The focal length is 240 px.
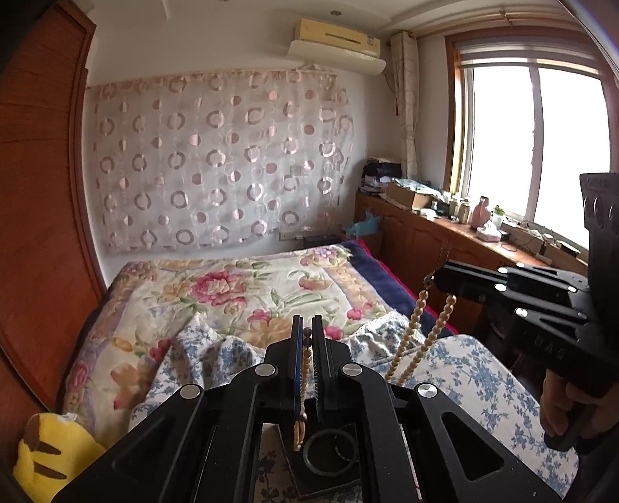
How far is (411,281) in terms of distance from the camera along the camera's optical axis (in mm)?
1712

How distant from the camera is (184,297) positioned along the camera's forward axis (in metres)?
1.00

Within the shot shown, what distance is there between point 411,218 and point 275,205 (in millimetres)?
1132

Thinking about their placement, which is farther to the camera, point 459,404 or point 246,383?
point 459,404

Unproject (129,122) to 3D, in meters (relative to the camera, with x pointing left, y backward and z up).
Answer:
(1.418, -1.307, 1.042)

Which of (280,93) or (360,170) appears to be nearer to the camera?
(280,93)

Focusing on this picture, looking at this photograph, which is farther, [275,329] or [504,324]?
[275,329]

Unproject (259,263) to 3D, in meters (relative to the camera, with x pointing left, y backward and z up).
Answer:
(0.278, -1.312, -0.067)

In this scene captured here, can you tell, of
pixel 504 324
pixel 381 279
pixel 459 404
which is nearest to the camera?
pixel 504 324

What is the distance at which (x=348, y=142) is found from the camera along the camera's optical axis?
6.714ft

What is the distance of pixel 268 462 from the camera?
21.9cm

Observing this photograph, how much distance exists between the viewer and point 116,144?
1323 mm

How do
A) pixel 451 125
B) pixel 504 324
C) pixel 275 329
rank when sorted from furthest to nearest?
1. pixel 451 125
2. pixel 275 329
3. pixel 504 324

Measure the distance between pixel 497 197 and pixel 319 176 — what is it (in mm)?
1531

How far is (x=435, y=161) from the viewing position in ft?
5.89

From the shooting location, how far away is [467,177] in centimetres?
167.2

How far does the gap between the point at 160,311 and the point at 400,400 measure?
1.06 metres

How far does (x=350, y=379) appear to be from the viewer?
0.236 ft

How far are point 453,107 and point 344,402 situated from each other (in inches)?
86.54

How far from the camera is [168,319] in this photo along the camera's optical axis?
32.95 inches

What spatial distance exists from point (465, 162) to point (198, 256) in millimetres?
2452

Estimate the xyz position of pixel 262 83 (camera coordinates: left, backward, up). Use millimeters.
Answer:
(380, -1597, 1378)

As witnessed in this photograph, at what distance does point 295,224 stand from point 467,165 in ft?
5.36
